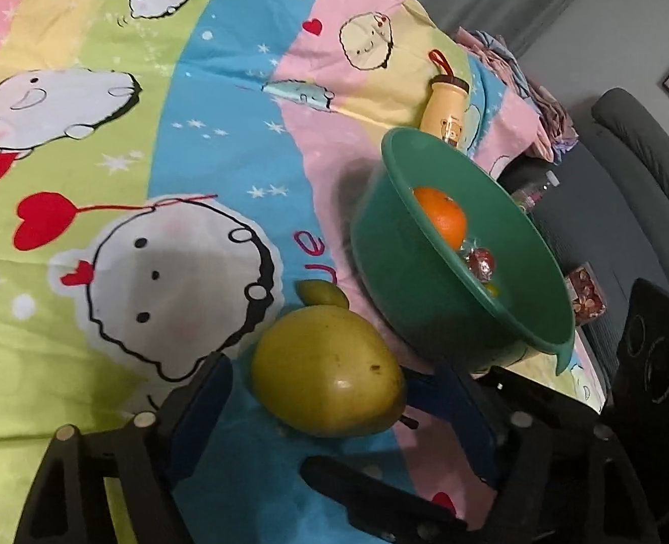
Can you tell how far the surface at 486,371 is from the camera? Use a full sentence.
The photo places the surface at 486,371 at a depth of 18.8 centimeters.
Can you tell how far the surface at 256,420 is from the camera? Use a full sentence.
The photo places the surface at 256,420 at a depth of 12.0 centimeters.
Can you tell how far the surface at 105,193 is from the camera? Use a full sentence.
The photo places the surface at 105,193 at a depth of 13.7 centimeters.
Can you tell how far the surface at 267,145 is from the camera? Use a full sentence.
The photo places the surface at 267,145 at a depth of 24.1 centimeters.
Can you tell how far the surface at 360,241 is from the camera? Use a full sentence.
The photo places the surface at 360,241 at a depth of 19.1 centimeters.
Can you tell how far the surface at 123,63 is from the camera? Use a full sentence.
The photo places the surface at 123,63 at a depth of 21.9 centimeters.
